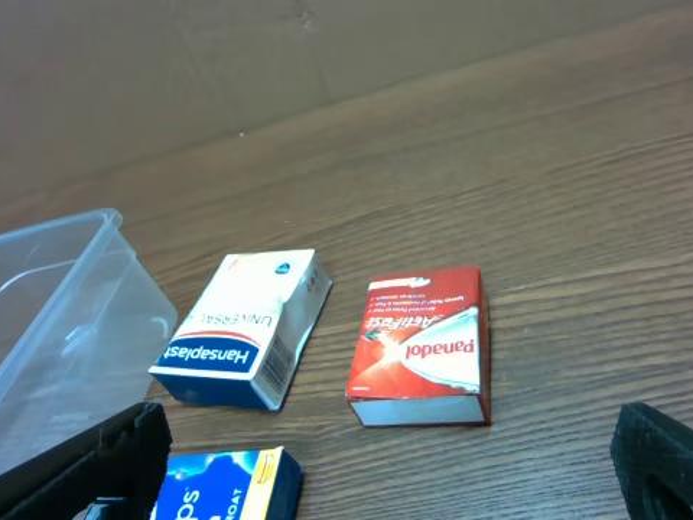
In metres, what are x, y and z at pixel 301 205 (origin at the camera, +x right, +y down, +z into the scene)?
(-0.042, -0.052, 0.452)

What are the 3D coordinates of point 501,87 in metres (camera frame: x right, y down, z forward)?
(0.168, -0.186, 0.492)

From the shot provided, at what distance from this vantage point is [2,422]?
0.238 metres

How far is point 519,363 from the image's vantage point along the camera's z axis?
256mm

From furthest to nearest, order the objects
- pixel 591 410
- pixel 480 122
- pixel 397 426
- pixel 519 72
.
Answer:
1. pixel 519 72
2. pixel 480 122
3. pixel 397 426
4. pixel 591 410

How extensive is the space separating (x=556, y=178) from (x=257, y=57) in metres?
0.397

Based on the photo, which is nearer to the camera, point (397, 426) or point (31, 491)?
point (31, 491)

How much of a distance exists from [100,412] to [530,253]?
29.6 cm

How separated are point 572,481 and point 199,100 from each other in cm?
59.1

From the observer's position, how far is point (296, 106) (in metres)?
0.614

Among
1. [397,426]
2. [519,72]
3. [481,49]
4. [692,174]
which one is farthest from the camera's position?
[481,49]

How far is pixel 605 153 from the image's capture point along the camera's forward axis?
0.357 m

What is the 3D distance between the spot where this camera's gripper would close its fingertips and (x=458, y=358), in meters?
0.149

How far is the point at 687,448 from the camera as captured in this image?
0.067 meters

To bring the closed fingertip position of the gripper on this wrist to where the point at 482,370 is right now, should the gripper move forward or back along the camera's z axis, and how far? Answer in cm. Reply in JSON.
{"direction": "forward", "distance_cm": 13.9}

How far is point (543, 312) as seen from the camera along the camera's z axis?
27.3 centimetres

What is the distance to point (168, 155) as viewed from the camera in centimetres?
65.8

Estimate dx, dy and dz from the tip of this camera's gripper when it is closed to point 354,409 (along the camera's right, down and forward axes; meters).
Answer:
(-0.003, 0.045, 0.155)

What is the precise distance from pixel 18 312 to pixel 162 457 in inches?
13.96

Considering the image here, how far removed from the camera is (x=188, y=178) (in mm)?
582

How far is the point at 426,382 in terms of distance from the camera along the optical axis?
233mm

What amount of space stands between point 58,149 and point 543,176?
2.110 ft

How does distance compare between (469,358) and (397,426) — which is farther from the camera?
(397,426)

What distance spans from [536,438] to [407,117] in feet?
1.234

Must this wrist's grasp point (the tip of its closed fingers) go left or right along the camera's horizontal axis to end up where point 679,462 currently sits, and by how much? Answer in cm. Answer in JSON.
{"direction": "right", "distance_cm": 4.4}

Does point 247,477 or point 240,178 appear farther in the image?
point 240,178

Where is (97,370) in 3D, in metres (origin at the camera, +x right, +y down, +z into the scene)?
(-0.156, 0.069, 0.306)
